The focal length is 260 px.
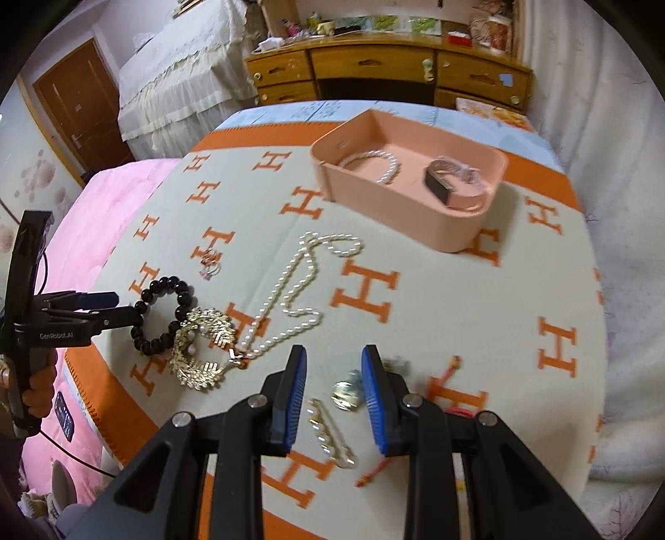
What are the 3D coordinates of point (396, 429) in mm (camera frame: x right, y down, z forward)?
(18, 41, 63)

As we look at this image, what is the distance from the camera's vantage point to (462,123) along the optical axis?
30.4cm

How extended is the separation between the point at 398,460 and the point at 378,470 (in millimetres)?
15

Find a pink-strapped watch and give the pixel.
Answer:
(455, 183)

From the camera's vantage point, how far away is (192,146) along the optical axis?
1253 millimetres

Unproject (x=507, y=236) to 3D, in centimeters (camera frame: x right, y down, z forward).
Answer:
(16.4, -4.7, 19.7)

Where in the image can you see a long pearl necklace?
(291, 287)

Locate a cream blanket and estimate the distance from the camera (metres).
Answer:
[437,266], 0.196 metres

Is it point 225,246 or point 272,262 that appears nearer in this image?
point 272,262

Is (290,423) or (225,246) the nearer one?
(290,423)

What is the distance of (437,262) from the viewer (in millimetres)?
197

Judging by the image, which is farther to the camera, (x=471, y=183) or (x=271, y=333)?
(x=471, y=183)

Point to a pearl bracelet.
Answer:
(387, 164)

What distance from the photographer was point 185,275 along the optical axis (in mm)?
239

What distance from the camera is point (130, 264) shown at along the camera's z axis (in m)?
0.273

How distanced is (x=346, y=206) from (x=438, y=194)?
93 millimetres

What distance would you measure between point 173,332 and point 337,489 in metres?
0.187

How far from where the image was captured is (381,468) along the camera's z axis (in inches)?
5.22

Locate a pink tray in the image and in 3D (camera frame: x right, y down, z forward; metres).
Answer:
(453, 233), at (0.092, -0.041, 0.177)

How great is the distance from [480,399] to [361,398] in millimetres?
84

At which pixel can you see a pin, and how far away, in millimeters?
[331,434], 149 millimeters

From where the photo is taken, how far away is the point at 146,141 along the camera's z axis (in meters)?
1.329

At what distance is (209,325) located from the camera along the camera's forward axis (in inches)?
7.99
